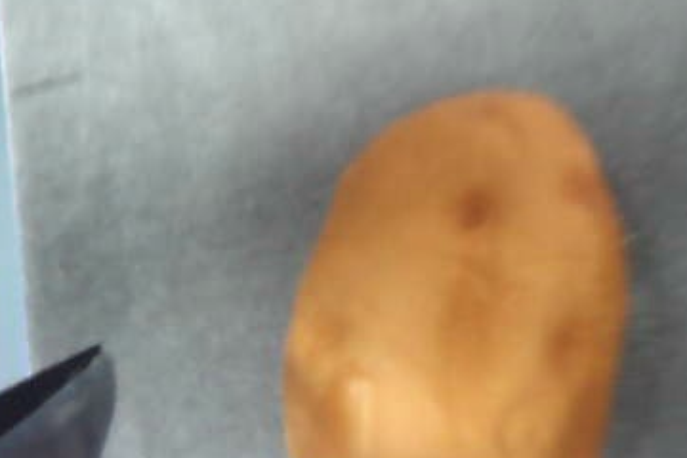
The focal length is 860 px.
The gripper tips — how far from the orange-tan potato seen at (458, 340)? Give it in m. 0.012 m
